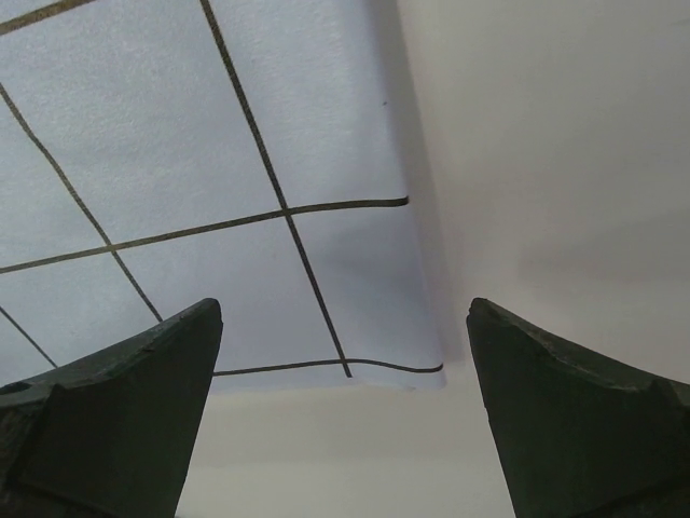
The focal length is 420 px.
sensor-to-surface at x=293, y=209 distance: 16cm
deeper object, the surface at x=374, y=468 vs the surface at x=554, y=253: the surface at x=374, y=468
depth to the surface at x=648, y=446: 6cm
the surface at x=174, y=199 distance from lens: 16cm
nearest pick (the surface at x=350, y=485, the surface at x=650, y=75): the surface at x=650, y=75
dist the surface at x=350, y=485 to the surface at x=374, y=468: 3cm
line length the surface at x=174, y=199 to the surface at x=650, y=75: 16cm
